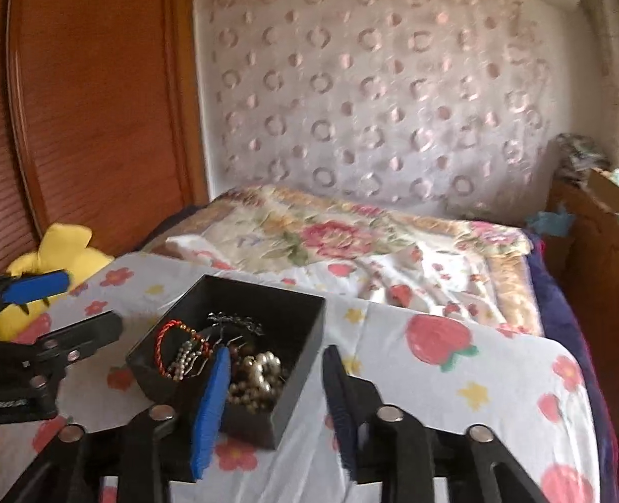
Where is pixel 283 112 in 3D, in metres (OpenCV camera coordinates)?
(-0.156, -0.940, 1.943)

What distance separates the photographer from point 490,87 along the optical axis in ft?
4.809

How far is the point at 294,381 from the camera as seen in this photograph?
8.24 inches

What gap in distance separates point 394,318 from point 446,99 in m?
1.797

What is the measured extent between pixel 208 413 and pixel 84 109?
1.039 metres

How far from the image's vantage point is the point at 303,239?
1.079 meters

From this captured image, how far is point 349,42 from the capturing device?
5.269ft

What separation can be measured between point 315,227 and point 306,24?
1.428 metres

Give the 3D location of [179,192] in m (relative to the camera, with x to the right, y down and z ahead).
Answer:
(-0.565, -0.268, 1.274)

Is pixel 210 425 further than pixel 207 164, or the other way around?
pixel 207 164

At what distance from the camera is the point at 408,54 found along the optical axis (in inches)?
60.76

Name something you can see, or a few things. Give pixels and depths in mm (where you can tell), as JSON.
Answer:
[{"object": "bed", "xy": [453, 391], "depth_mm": 241}, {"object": "black box", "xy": [302, 340]}]

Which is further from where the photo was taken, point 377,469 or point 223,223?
point 223,223

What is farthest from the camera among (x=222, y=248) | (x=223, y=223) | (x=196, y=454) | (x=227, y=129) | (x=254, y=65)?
(x=227, y=129)

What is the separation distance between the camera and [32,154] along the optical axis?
562 millimetres

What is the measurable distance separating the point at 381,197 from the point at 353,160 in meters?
0.308

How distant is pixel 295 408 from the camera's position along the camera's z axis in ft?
0.756

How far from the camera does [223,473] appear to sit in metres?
0.175
